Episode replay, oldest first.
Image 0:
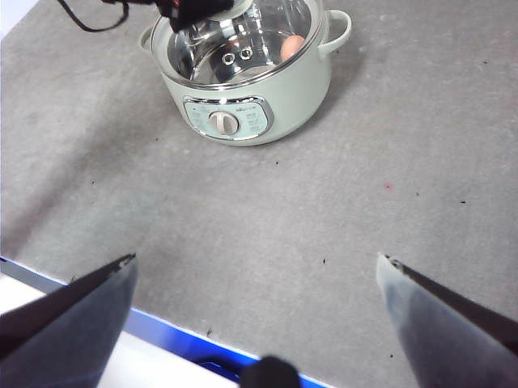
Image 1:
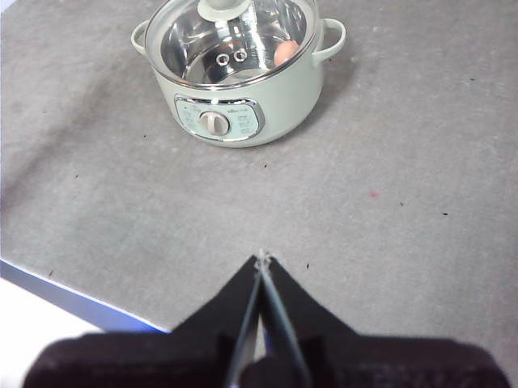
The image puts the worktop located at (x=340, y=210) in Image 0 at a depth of 0.477 m.
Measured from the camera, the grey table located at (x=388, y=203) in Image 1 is 0.478 m away.
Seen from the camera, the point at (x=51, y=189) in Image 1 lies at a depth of 0.569 m.
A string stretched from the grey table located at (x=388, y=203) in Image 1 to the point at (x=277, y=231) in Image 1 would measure 0.149 m.
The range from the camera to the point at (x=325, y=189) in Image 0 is 0.496 m.
